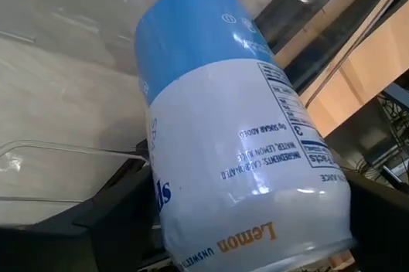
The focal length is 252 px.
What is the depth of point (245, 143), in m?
0.074
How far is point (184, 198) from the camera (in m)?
0.073
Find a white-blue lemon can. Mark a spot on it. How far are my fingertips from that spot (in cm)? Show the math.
Where the fingertips would meet: at (244, 176), depth ≈ 10.9 cm
White-blue lemon can: at (240, 149), depth ≈ 7.3 cm
Forward = object depth - fingertip depth = 7.3 - 10.9 = -3.6 cm
Right of the fingertips ≈ -0.5 cm
Down from the fingertips ≈ -1.4 cm
Distance = √(forward² + right² + down²) = √((-3.6)² + (-0.5)² + (-1.4)²) = 3.9 cm
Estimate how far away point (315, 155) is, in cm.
7.8
